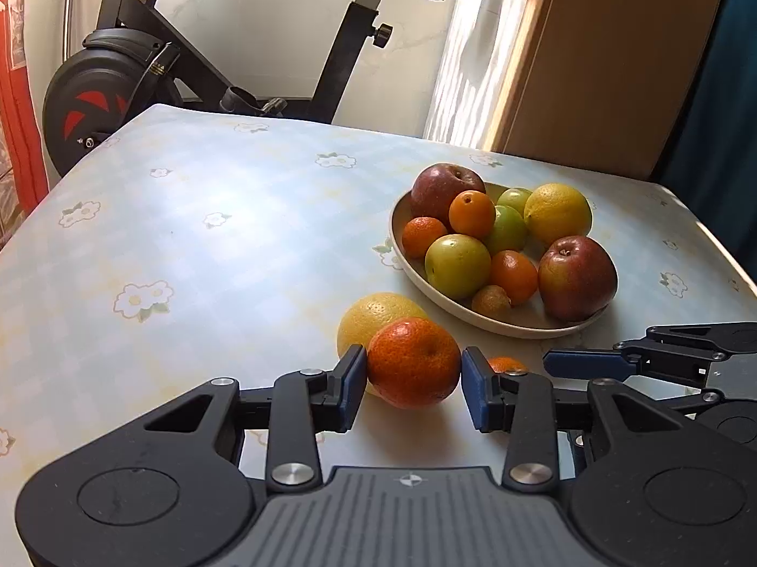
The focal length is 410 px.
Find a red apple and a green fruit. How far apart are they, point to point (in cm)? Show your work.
Red apple: pixel (577, 272), depth ≈ 27.1 cm
Green fruit: pixel (457, 260), depth ≈ 27.5 cm
Gap in the image plane ≈ 8.7 cm
Depth gap = 27.5 - 27.1 = 0.4 cm
Distance = √(gap in the image plane² + depth gap²) = √(8.7² + 0.4²) = 8.7 cm
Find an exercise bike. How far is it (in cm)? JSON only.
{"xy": [128, 64], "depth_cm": 67.0}
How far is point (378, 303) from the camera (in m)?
0.213
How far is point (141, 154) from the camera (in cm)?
37.5
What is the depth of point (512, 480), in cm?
6.0
